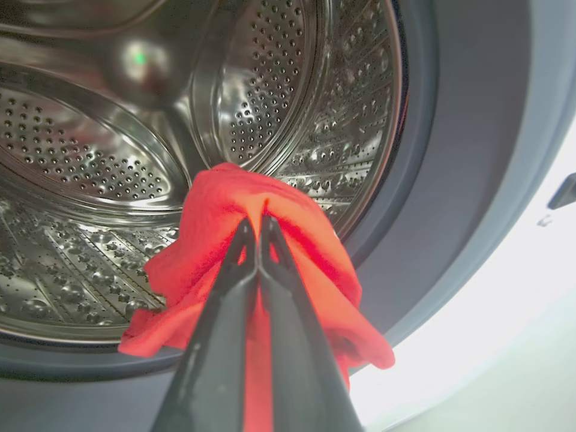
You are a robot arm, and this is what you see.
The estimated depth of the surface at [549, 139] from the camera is 129 millimetres.
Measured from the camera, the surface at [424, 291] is 194 millimetres away.
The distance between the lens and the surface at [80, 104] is 382 millimetres.
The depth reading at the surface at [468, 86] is 134 millimetres.
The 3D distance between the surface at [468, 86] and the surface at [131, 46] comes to 391 millimetres.
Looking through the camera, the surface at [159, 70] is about 385 millimetres away.
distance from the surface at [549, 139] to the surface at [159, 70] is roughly 418 millimetres
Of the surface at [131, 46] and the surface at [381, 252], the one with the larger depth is the surface at [131, 46].
